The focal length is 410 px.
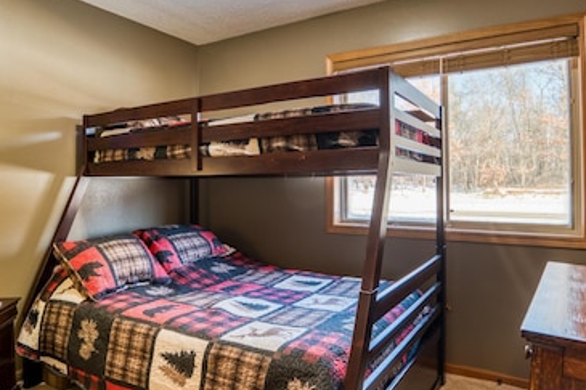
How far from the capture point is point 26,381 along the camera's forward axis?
7.77ft

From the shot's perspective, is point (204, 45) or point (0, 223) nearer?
point (0, 223)

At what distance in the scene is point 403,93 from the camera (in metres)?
1.79

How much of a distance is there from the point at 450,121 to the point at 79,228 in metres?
2.62

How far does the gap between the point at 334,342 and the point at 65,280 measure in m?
1.70

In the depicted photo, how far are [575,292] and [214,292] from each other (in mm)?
1842

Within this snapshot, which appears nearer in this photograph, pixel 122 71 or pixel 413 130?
pixel 413 130

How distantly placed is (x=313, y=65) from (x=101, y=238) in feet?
6.59

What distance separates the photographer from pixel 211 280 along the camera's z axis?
2.74 m

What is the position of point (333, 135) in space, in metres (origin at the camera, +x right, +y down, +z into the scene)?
(0.17, -0.26, 1.77)

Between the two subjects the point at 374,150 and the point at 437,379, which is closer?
the point at 374,150

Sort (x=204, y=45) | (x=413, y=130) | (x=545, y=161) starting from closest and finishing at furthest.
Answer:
(x=413, y=130) → (x=545, y=161) → (x=204, y=45)

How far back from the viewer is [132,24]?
3.11m

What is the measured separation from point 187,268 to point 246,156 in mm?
1248

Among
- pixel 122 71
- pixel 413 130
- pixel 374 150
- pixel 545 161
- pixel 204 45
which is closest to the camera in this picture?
pixel 374 150

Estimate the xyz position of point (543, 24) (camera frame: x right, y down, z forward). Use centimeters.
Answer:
(144, -100, 243)

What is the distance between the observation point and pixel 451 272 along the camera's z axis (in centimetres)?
270

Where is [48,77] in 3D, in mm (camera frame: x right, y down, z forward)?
(-1619, -778, 2563)

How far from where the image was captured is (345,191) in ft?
10.2

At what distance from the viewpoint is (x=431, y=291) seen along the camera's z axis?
7.70ft

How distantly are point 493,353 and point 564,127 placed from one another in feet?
4.63

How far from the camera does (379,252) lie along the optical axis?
5.06 ft

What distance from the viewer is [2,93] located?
2317 mm
